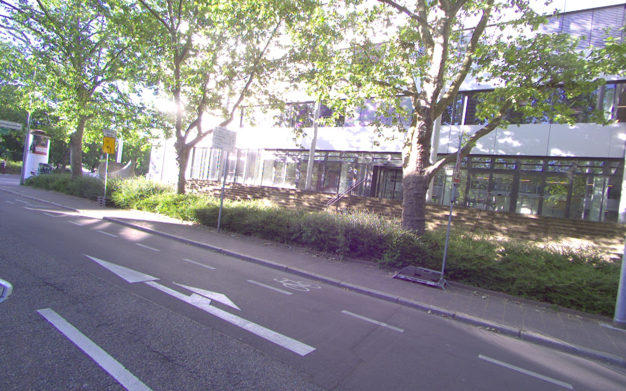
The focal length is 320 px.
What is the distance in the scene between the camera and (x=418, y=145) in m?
8.63

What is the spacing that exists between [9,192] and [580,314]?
2429cm

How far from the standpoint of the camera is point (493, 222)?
13.9 m

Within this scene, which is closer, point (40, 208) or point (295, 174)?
point (40, 208)

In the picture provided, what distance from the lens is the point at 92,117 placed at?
19860 mm

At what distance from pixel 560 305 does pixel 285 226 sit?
23.6 feet

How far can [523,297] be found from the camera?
6742mm

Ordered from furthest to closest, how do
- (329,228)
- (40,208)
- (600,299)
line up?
(40,208)
(329,228)
(600,299)

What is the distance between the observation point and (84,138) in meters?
22.3

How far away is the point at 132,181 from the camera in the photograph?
15959mm

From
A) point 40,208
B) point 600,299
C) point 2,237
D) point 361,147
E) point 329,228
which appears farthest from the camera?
point 361,147

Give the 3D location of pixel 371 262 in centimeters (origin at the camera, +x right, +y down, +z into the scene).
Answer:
(150, 149, 849)

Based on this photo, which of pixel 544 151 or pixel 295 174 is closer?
pixel 544 151

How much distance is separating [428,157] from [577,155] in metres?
13.1

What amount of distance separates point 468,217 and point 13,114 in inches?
1955

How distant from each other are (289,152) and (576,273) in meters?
21.8

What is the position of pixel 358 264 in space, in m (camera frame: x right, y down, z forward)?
(1.17, 1.55, 8.55)

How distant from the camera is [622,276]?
595cm

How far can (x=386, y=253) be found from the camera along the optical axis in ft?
27.3

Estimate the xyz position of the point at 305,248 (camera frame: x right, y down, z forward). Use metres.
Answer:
(-0.27, 1.29, 9.80)

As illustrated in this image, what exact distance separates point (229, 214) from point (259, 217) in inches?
50.0

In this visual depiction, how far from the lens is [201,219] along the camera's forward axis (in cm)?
1230

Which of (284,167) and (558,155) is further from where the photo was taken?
(284,167)
